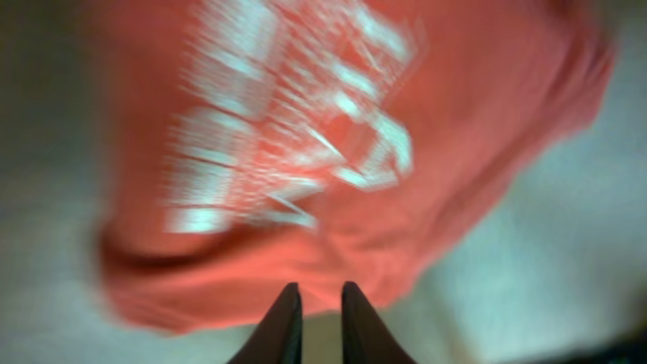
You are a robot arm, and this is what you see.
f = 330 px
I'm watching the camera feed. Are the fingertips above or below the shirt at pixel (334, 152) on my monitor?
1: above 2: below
2: below

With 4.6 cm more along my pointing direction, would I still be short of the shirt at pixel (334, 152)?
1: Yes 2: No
1: Yes

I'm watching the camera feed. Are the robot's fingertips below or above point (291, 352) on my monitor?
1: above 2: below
1: above

